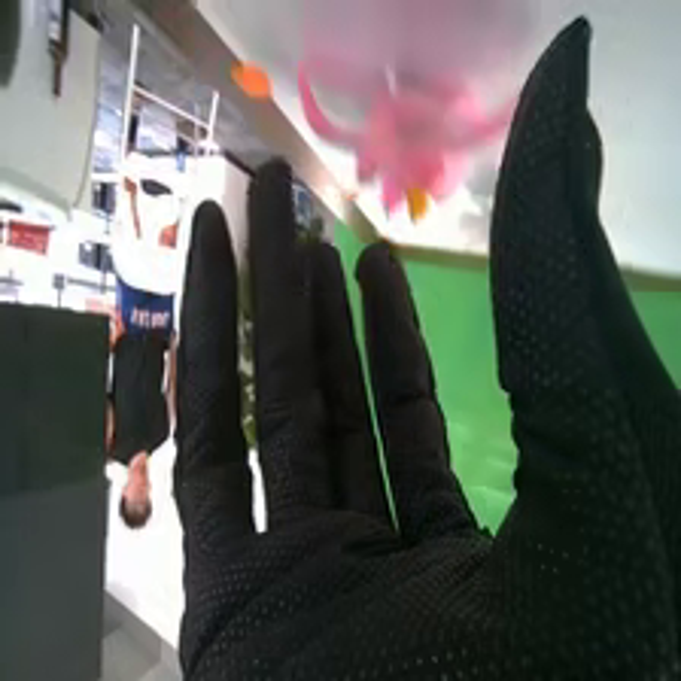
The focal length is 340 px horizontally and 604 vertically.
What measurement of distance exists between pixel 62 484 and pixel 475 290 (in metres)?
1.078

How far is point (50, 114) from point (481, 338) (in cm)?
189.8

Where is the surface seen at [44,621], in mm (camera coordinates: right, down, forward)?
(-449, 239, 511)

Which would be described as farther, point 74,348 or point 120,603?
point 120,603

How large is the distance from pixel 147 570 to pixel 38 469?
301.5 cm

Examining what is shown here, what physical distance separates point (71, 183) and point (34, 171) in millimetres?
138

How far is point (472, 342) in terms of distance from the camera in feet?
3.712

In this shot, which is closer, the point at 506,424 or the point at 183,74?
the point at 506,424

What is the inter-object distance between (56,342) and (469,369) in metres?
1.056

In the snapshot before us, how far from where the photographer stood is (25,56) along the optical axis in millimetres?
1450

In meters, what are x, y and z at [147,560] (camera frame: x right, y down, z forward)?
(-1.740, 1.110, 3.019)

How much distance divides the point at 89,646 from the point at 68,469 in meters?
0.173

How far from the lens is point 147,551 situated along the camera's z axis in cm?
302.1

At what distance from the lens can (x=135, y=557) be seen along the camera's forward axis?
3.066 meters

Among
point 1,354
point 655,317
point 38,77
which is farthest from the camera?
point 38,77

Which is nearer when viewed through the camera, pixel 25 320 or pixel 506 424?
pixel 25 320

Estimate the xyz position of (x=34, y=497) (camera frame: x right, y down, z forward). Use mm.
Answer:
(-452, 131, 498)

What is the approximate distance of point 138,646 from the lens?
2905 mm

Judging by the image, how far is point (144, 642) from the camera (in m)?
2.944

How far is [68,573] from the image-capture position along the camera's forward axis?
538 millimetres

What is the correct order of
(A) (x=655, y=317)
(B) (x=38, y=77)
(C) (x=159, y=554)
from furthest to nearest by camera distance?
1. (C) (x=159, y=554)
2. (B) (x=38, y=77)
3. (A) (x=655, y=317)

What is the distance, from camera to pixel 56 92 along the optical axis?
1.544 meters

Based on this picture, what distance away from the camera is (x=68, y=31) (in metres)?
1.570
